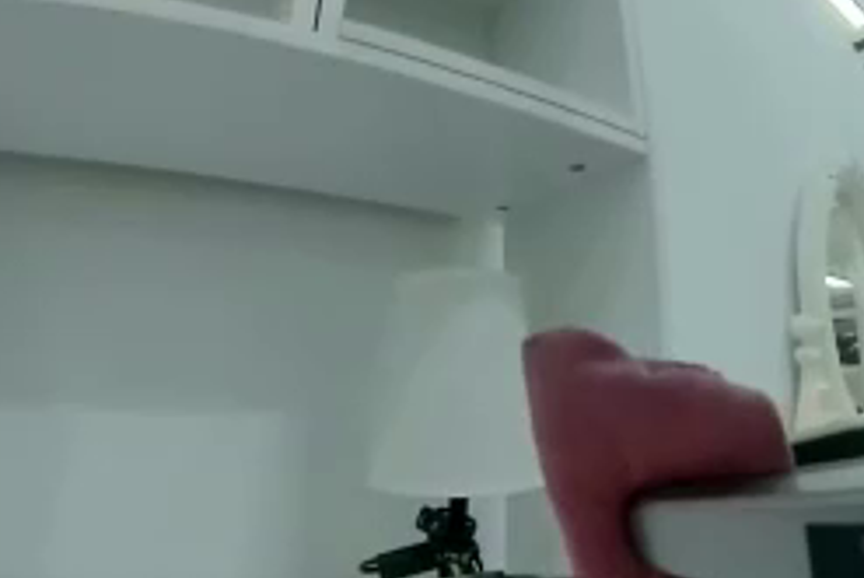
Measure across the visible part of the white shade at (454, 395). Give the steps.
Real size: about 15.7 cm
Edges: (454, 271), (454, 495)
Size in pixels = 495 - 271 = 224 px
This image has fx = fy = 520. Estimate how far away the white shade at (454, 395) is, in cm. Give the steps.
Depth = focal length * real size / size in pixels = 520 * 15.7 / 224 = 36.4 cm
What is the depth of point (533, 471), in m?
0.364
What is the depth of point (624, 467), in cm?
13.7
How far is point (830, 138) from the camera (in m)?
1.029
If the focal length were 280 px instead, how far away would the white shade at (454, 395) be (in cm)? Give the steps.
Depth = focal length * real size / size in pixels = 280 * 15.7 / 224 = 19.6 cm
